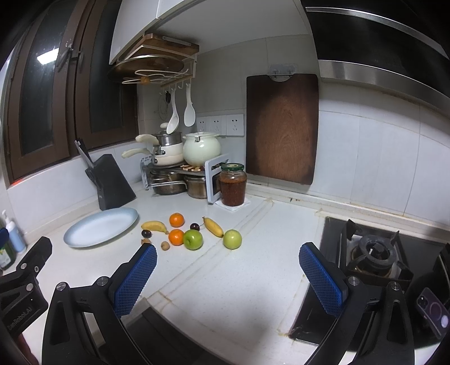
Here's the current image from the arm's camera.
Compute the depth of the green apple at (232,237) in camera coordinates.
41.7 centimeters
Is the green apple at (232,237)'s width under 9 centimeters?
yep
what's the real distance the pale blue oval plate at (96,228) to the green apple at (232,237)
49.4 centimeters
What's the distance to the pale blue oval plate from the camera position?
48.7 centimeters
